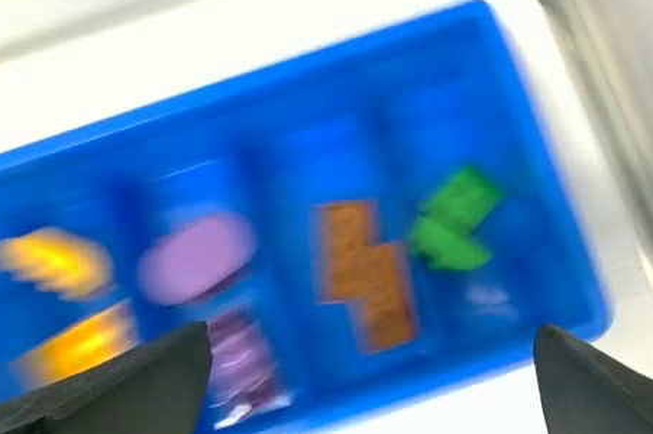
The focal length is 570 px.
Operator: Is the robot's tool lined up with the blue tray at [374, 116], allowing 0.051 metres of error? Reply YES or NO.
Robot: NO
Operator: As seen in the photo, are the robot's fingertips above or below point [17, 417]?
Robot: above
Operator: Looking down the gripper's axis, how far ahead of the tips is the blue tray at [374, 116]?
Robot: 256 millimetres
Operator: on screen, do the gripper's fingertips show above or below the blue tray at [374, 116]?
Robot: below
